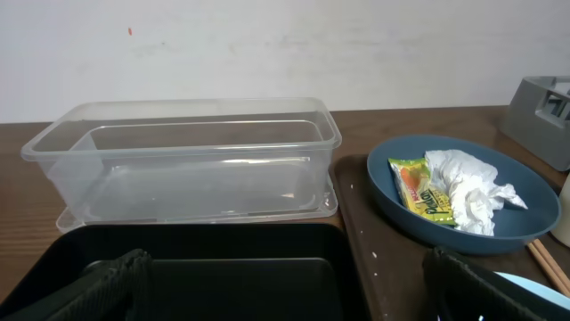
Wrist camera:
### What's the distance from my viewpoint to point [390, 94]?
Around 0.622 m.

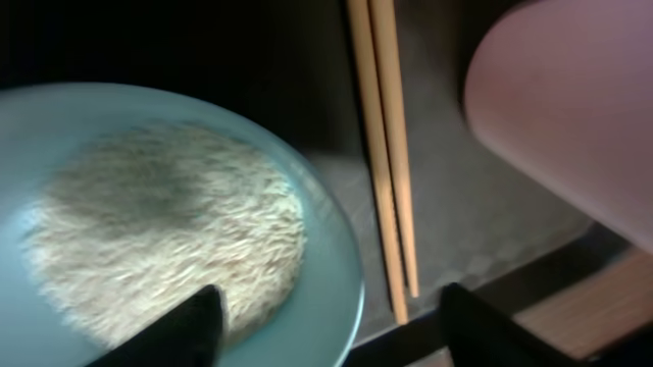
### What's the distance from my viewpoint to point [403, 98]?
Around 0.128 m.

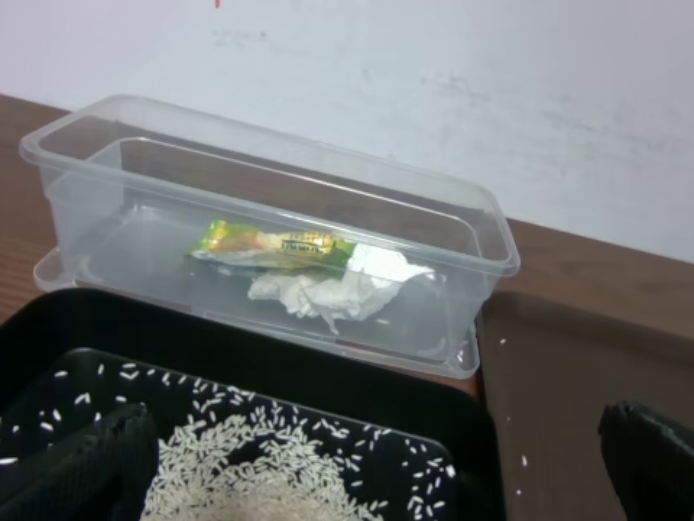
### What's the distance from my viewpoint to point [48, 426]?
Around 0.254 m.

